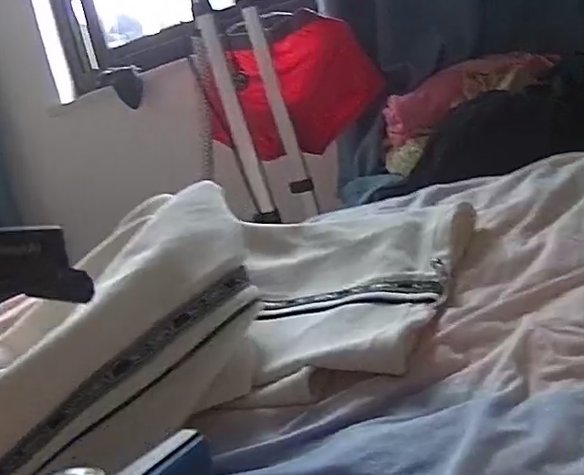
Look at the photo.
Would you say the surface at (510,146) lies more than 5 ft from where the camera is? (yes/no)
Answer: No
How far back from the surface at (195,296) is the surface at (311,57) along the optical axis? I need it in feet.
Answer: About 3.0 ft
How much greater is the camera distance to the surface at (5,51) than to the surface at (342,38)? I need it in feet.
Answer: About 1.6 ft
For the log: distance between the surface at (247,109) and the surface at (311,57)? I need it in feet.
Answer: About 0.6 ft
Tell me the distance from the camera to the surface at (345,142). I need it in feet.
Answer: About 5.1 ft
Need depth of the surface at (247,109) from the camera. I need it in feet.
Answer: About 4.7 ft
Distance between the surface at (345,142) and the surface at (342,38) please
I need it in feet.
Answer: About 0.9 ft
